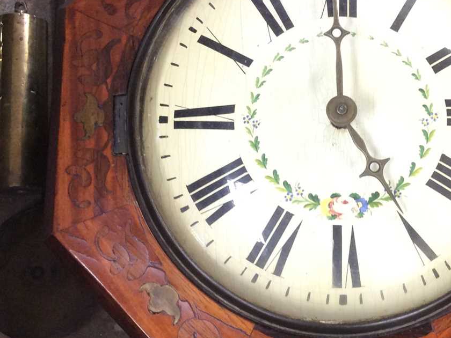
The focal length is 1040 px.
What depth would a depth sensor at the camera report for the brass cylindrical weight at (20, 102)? About 27.9 in.
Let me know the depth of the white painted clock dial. About 26.4 in.
